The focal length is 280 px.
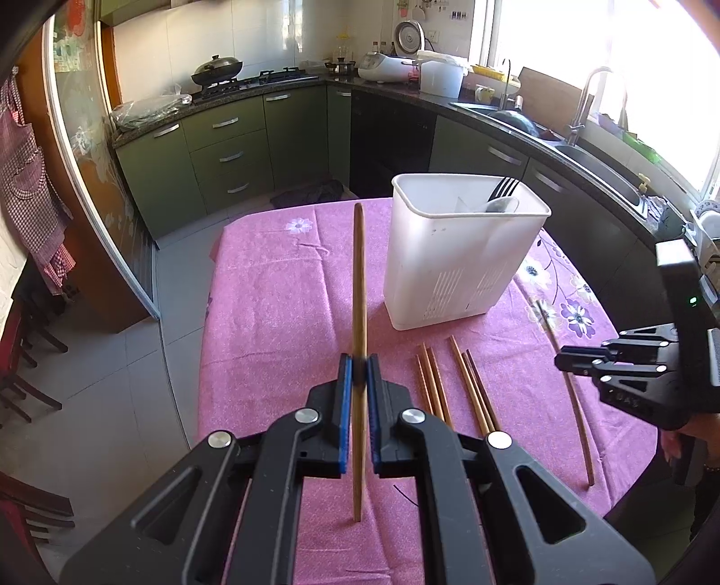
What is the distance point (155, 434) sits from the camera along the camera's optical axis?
0.781 m

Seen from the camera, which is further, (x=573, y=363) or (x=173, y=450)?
(x=173, y=450)

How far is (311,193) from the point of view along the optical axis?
177.2cm

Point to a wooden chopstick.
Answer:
[359,288]

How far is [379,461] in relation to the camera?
6.7 centimetres

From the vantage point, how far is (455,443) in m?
0.066

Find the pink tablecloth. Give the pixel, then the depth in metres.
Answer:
(279, 306), 0.321 metres

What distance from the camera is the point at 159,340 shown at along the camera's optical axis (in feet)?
3.445

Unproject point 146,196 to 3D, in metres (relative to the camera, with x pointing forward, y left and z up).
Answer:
(1.167, 1.198, 0.559)

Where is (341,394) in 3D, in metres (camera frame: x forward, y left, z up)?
(0.091, 0.005, -0.034)

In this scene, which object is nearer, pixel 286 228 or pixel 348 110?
pixel 286 228

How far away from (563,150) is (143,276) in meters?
1.933

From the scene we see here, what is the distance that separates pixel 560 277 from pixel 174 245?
1874mm

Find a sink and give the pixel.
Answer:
(585,153)

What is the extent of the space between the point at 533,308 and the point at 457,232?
0.734 feet

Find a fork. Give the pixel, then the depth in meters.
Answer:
[502, 187], 0.234 meters

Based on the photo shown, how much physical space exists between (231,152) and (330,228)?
134.0 cm

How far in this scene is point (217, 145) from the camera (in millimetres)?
1238

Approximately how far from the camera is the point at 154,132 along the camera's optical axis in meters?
0.950

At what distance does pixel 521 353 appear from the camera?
284 millimetres

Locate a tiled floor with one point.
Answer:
(135, 369)

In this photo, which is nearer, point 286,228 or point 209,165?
point 286,228
